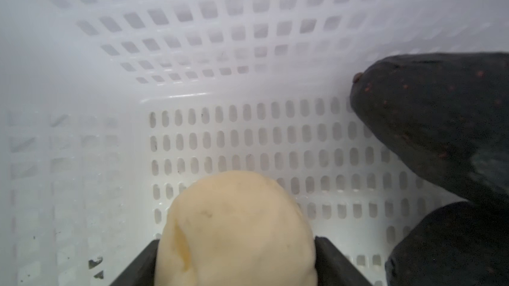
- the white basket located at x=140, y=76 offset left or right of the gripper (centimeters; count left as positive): 5.7
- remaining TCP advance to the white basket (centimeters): 6.2
